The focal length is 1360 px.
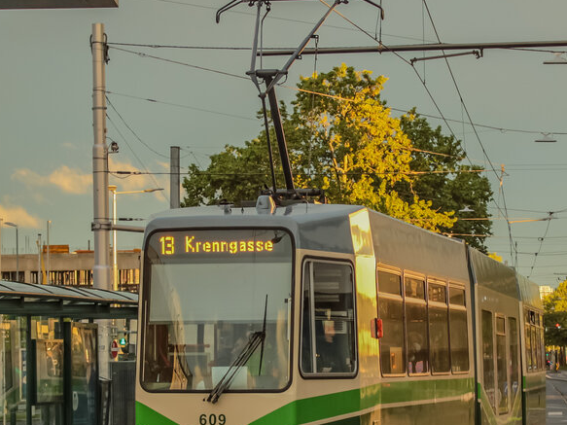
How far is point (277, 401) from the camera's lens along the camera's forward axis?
12.0m

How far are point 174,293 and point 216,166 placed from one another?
4533cm

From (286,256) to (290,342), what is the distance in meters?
0.80

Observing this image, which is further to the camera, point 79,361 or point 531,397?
point 531,397

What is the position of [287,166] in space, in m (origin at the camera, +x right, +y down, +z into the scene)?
(0.06, -0.65, 19.43)

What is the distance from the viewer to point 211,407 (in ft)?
39.9

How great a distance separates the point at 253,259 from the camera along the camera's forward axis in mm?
12459

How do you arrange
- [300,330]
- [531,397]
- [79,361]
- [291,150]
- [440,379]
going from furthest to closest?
[291,150] → [531,397] → [79,361] → [440,379] → [300,330]

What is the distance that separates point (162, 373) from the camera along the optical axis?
12.4 meters

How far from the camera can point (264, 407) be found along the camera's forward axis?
12.0 m

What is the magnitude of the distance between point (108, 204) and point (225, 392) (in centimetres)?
1224

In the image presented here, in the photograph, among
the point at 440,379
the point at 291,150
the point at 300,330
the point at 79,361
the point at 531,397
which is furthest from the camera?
the point at 291,150

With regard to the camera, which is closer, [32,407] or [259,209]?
[259,209]

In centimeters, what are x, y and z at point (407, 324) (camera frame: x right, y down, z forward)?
(131, 119, 1441)

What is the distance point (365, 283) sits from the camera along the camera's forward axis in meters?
13.1

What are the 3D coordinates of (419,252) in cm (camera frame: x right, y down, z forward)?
(153, 45, 1522)

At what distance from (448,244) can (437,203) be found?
35.4 metres

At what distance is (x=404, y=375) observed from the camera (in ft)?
46.2

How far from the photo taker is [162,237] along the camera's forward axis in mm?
12725

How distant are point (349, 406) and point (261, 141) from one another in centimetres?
4420

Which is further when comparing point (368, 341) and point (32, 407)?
point (32, 407)

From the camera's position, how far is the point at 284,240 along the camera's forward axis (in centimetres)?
1247

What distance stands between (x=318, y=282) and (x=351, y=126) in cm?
2946
